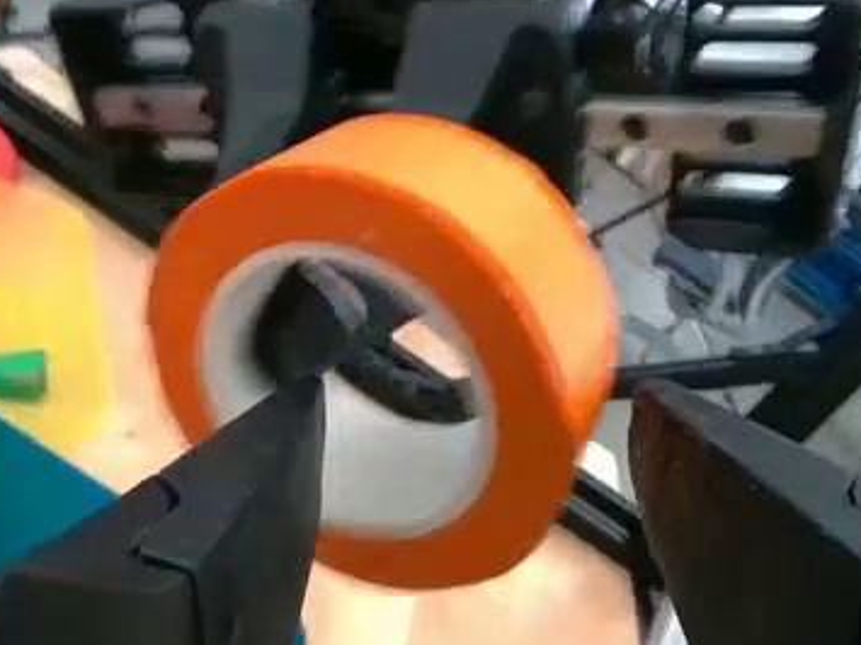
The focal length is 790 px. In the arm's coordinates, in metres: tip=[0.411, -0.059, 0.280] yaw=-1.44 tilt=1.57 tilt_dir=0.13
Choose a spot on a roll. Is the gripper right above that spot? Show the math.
Roll: at (401, 200)
Where the gripper would land: (437, 445)
Error right in the picture ≈ -0.026 m
Error up in the picture ≈ -0.014 m (measured in the arm's xy plane; from this camera angle, the point appears above the landing spot)
Picture right, in the arm's axes = (cos(yaw), sin(yaw)) = (cos(-1.44), sin(-1.44)) = (0.130, -0.991)
Picture up, in the arm's axes = (-sin(yaw), cos(yaw)) = (0.991, 0.130)
Move = error right × picture right + error up × picture up = -0.026 × (0.130, -0.991) + (-0.014) × (0.991, 0.130) = (-0.017, 0.024) m
Goal = tip + move = (0.411, -0.059) + (-0.017, 0.024) = (0.394, -0.035) m
Distance to move = √((-0.017)² + 0.024²) = 0.029 m
Lined up (within 0.02 m)? 0.029 ≥ 0.02, so no
